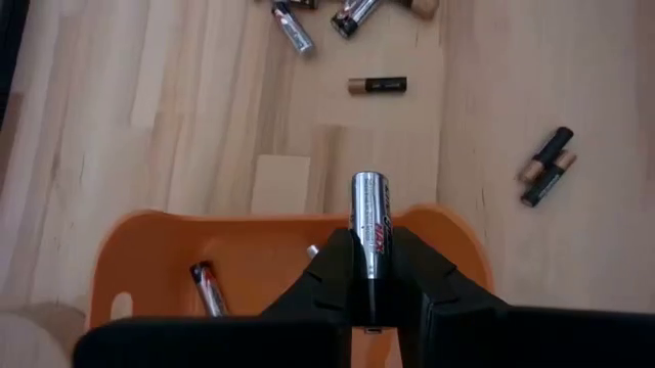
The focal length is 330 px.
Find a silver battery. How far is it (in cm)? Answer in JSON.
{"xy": [372, 228], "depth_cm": 10.2}
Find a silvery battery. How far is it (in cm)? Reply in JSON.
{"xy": [294, 31], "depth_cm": 25.7}
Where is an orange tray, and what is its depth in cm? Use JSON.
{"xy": [158, 241], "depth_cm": 20.7}
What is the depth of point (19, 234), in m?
0.28
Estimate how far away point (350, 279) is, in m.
0.07
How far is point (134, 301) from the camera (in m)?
0.20
